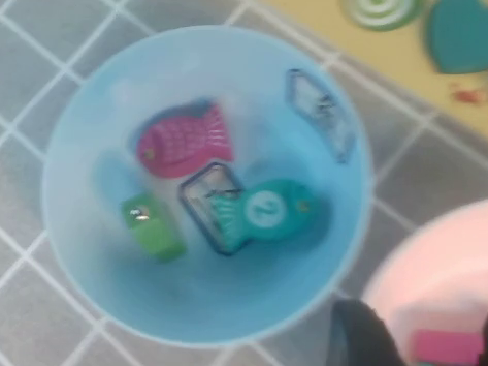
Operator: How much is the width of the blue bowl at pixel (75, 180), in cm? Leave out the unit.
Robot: 12.3
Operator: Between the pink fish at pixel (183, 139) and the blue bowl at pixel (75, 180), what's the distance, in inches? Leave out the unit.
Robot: 1.9
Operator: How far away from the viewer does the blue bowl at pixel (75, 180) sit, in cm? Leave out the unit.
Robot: 25.5
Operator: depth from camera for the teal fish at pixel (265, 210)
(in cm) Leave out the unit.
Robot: 24.9
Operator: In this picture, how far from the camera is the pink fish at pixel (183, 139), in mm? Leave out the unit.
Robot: 266
